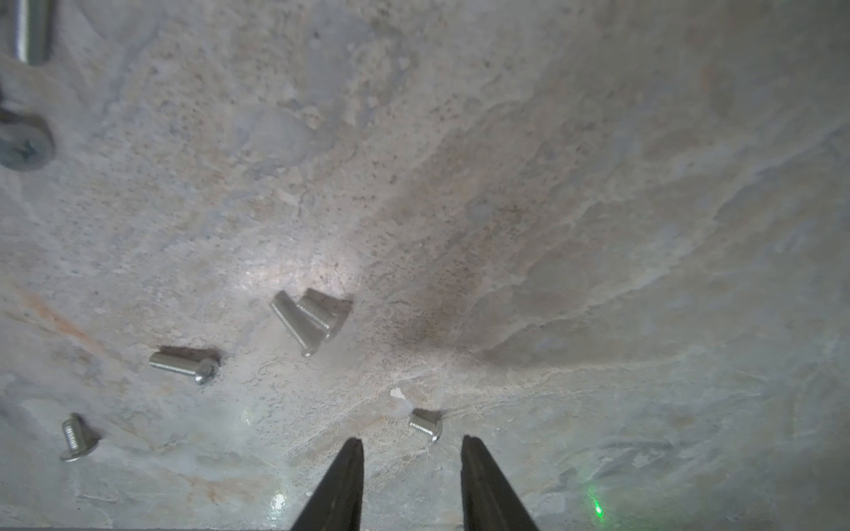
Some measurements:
Straight-line range from the fingertips to the short screw: 3 cm.
